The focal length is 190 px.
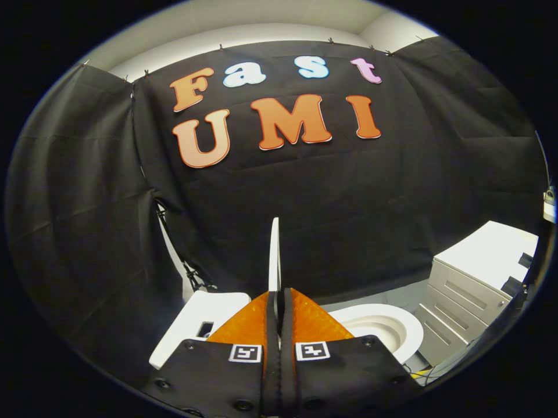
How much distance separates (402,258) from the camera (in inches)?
44.47

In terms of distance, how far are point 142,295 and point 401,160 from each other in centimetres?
177.3

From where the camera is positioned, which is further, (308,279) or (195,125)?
(308,279)

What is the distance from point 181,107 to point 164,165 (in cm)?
43.6

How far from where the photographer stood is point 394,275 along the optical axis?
1.17 meters

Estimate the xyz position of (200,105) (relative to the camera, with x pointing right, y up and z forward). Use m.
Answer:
(-0.464, 0.716, 0.907)

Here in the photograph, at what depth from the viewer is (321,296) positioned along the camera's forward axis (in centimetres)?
122.7

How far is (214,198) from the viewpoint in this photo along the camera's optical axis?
3.506ft

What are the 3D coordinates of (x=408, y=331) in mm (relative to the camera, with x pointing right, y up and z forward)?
(409, -433, 362)

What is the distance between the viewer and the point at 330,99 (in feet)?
3.04

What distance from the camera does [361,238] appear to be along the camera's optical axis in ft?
3.62

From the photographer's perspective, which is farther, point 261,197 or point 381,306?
point 261,197

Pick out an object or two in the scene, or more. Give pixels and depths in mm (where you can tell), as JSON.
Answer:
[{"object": "grey drawer cabinet", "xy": [468, 295]}, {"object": "white tank", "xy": [195, 325], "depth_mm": 377}, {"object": "toilet lid", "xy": [274, 255]}]

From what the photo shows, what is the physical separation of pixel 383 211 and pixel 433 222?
47.9 cm

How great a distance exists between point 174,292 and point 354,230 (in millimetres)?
1259

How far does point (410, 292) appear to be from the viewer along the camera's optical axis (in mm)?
1065

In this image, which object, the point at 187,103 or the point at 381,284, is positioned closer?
the point at 187,103

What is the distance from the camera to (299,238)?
110.8 cm
